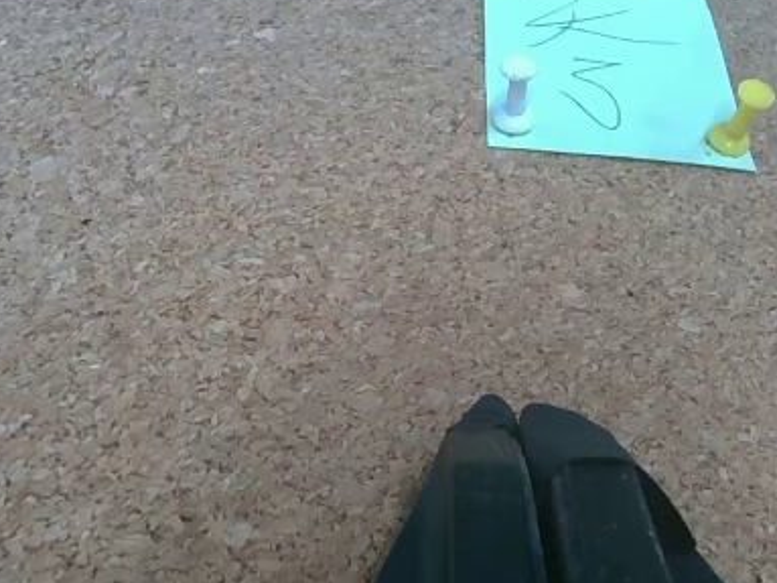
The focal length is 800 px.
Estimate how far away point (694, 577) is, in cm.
6.8
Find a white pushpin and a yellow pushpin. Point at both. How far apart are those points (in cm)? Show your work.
White pushpin: pixel (510, 114), depth ≈ 14.8 cm
Yellow pushpin: pixel (727, 137), depth ≈ 15.0 cm
Difference in the image plane ≈ 4.1 cm
Depth difference = 15.0 - 14.8 = 0.2 cm
Total distance = √(difference in the image plane² + depth difference²) = √(4.1² + 0.2²) = 4.1 cm
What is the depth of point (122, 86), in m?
0.143
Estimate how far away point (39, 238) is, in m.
0.120
